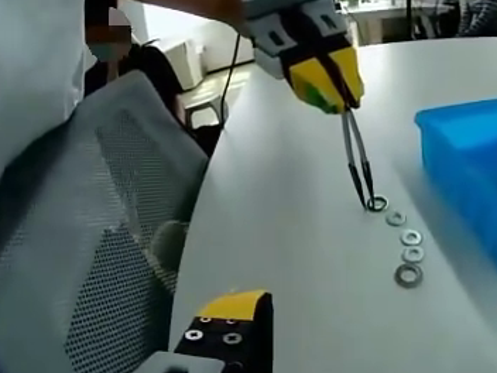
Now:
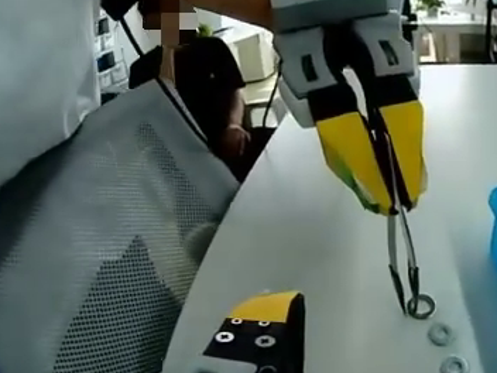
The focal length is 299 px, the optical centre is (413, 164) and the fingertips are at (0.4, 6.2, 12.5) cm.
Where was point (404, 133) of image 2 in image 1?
[347, 64]
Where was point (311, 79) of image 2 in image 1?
[279, 44]
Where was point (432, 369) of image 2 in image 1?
[394, 241]
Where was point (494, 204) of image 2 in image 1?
[419, 122]
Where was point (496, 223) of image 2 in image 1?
[423, 136]
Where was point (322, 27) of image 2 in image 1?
[278, 12]
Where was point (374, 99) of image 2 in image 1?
[324, 49]
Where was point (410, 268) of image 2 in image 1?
[363, 164]
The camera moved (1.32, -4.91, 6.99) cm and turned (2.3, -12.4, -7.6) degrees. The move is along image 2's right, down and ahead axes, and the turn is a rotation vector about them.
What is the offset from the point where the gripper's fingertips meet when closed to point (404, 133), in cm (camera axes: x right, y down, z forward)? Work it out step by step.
Same point in image 1: (347, 64)
Lens distortion: too large to triangulate
Depth ≈ 13.2 cm
Right of the camera = (x - centre x) * depth / focal length = (404 - 413) * 13.2 / 299 = -0.4 cm
Down from the camera = (y - centre y) * depth / focal length = (133 - 164) * 13.2 / 299 = -1.4 cm
From the fingertips = (right, down, depth) - fingertips = (-0.4, -1.4, 13.2) - (0.4, 6.2, 12.5) = (-0.8, -7.6, 0.7) cm
Is that point where the fingertips would close? no
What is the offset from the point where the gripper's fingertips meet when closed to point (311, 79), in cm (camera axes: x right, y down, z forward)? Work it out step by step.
Same point in image 1: (279, 44)
Lens distortion: too large to triangulate
Depth ≈ 14.5 cm
Right of the camera ≈ -5.3 cm
Down from the camera ≈ -4.4 cm
From the fingertips = (right, down, depth) - fingertips = (-5.3, -4.4, 14.5) - (0.4, 6.2, 12.5) = (-5.7, -10.6, 2.0) cm
Is that point where the fingertips would close? no
